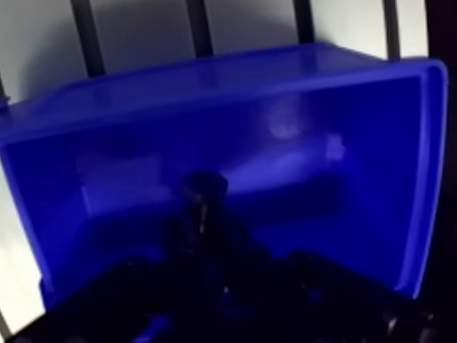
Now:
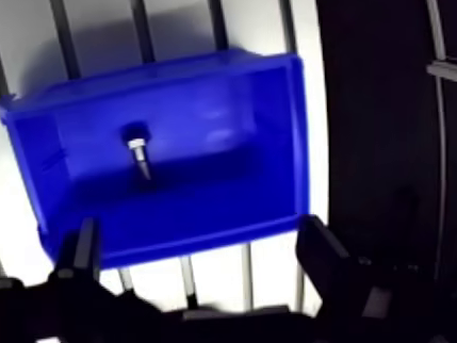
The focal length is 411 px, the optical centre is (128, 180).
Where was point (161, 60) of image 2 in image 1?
[222, 52]
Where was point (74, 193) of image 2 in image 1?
[94, 234]
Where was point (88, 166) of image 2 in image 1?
[115, 199]
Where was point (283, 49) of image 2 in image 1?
[385, 45]
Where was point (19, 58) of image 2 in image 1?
[19, 46]
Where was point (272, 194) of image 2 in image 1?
[364, 248]
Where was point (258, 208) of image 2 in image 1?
hidden
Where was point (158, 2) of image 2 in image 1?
out of view
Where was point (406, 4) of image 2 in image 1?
[452, 2]
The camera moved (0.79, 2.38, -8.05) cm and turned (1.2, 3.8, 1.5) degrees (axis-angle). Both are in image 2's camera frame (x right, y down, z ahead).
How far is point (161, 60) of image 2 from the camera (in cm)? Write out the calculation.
Same point in image 1: (222, 52)
Lens distortion: too large to triangulate
Estimated depth: about 25.9 cm
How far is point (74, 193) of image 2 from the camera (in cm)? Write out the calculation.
Same point in image 1: (94, 234)
Lens distortion: small
Corrected for the turn = (94, 234) rotated by (-1.2, -3.8, -1.5) degrees = (68, 244)
Parallax in y = 244 - 193 = 51 px
Pixels from centre = 244 - 180 = 64 px
Depth = (focal length * move down - pixels from centre * move ahead) / parallax = (411 * 2.38 - 64 * (-8.05)) / 51 = (978.18 - (-515.2)) / 51 = 1493.38 / 51 = 29.3 cm
